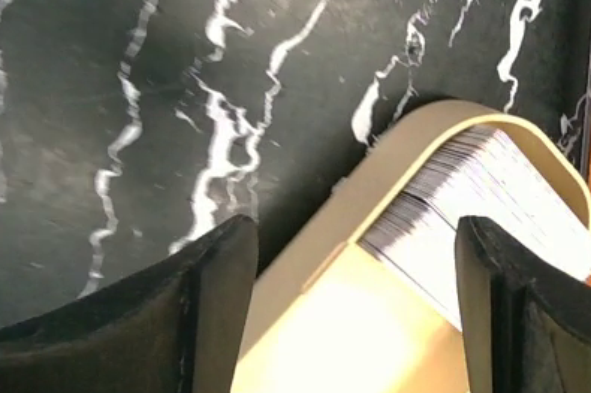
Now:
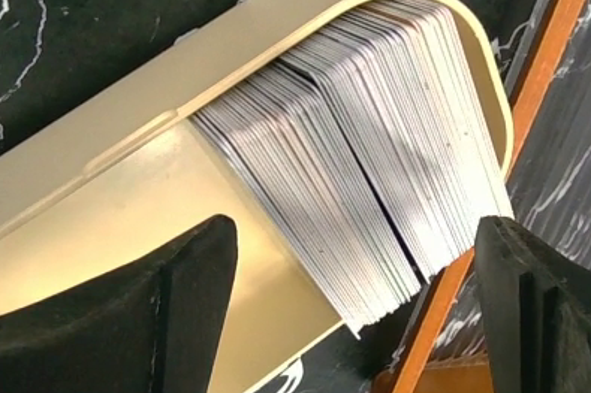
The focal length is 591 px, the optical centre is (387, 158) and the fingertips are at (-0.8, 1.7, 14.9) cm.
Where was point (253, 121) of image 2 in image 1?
[395, 237]
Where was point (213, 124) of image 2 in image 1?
[371, 244]
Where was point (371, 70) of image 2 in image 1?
[461, 185]
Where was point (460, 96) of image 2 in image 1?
[530, 183]
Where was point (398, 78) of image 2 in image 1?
[481, 184]
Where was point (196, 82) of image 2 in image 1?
[354, 218]
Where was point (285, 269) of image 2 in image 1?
[446, 331]
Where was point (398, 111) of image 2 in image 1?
[488, 205]
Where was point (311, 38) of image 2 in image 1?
[419, 172]
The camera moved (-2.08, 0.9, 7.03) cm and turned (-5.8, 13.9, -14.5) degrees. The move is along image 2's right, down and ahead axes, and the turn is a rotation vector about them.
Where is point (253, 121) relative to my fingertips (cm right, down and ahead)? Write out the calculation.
Match in image 1: (395, 237)
Lens distortion: small
With the camera's turn undone = (395, 237) rotated by (5.8, -13.9, 14.5) degrees = (238, 160)
Parallax in y = 160 - 121 = 39 px
Pixels from centre = 160 - 158 = 2 px
Depth = (focal length * move down - pixels from centre * move ahead) / parallax = (591 * 0.9 - 2 * 7.03) / 39 = (531.9 - 14.06) / 39 = 517.84 / 39 = 13.3 cm
Right of the camera = (x - centre x) * depth / focal length = (253 - 387) * 13.3 / 591 = -3.0 cm
Down from the camera = (y - centre y) * depth / focal length = (121 - 158) * 13.3 / 591 = -0.8 cm
From the fingertips = (right, down, depth) - fingertips = (-3.0, -0.8, 13.3) - (-0.8, 1.7, 14.9) = (-2.2, -2.5, -1.6) cm
Between the fingers? no
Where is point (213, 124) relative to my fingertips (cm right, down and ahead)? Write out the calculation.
Match in image 1: (371, 244)
Lens distortion: small
With the camera's turn undone = (371, 244) rotated by (5.8, -13.9, 14.5) degrees = (211, 161)
Parallax in y = 161 - 124 = 37 px
Pixels from centre = 161 - 158 = 3 px
Depth = (focal length * move down - pixels from centre * move ahead) / parallax = (591 * 0.9 - 3 * 7.03) / 37 = (531.9 - 21.09) / 37 = 510.81 / 37 = 13.8 cm
Right of the camera = (x - centre x) * depth / focal length = (213 - 387) * 13.8 / 591 = -4.1 cm
Down from the camera = (y - centre y) * depth / focal length = (124 - 158) * 13.8 / 591 = -0.8 cm
From the fingertips = (right, down, depth) - fingertips = (-4.1, -0.8, 13.8) - (-0.8, 1.7, 14.9) = (-3.3, -2.5, -1.1) cm
Between the fingers? no
